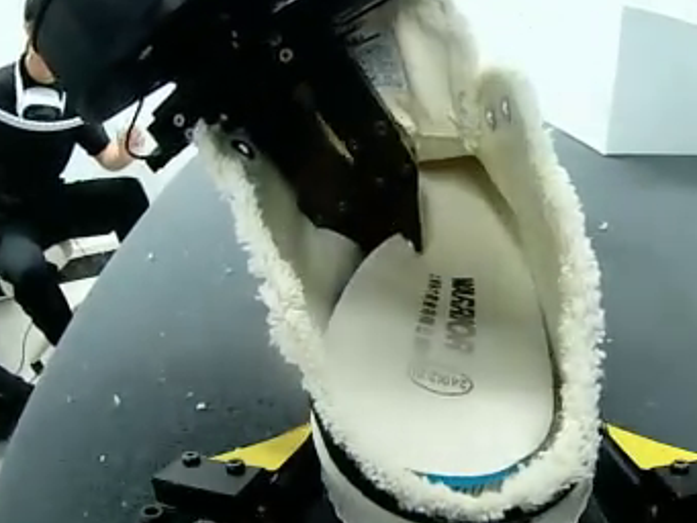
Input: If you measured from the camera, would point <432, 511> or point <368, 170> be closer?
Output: Point <432, 511>
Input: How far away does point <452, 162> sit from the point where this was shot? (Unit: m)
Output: Approx. 0.169 metres
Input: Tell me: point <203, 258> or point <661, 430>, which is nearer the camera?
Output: Point <661, 430>
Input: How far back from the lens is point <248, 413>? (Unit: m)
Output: Approx. 0.144 metres
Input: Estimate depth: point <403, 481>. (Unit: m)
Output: Approx. 0.076 metres
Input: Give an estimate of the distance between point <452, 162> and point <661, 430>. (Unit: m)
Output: Approx. 0.130 metres
